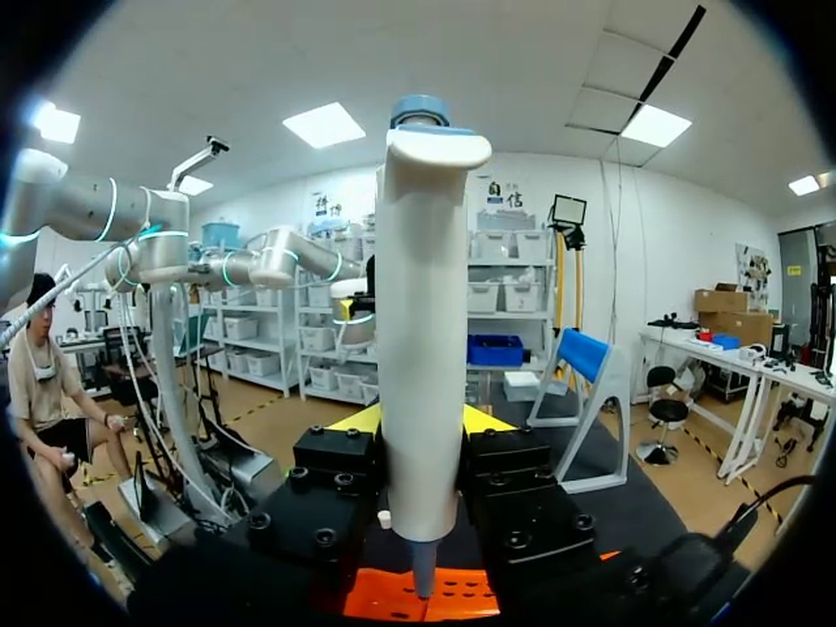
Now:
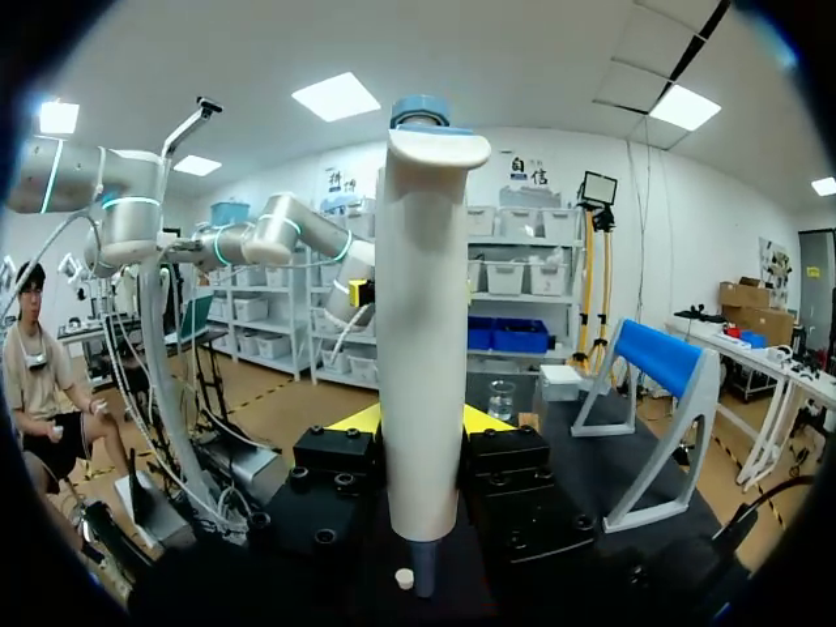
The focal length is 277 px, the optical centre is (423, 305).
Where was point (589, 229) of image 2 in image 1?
[561, 248]
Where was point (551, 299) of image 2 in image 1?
[525, 316]
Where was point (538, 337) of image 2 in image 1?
[514, 351]
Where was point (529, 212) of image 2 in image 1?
[503, 235]
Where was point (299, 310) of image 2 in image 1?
[288, 329]
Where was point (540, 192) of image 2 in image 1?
[515, 214]
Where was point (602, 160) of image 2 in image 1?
[575, 180]
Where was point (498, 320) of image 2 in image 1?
[476, 337]
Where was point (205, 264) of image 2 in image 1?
[212, 285]
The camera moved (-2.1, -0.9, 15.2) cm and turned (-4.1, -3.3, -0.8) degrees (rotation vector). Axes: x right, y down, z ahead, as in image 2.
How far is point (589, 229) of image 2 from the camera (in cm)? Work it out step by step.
In image 1: (561, 248)
Lens distortion: too large to triangulate
Estimated depth ≈ 163.6 cm
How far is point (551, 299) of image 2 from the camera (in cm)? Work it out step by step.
In image 1: (525, 316)
Lens distortion: too large to triangulate
Estimated depth ≈ 183.7 cm
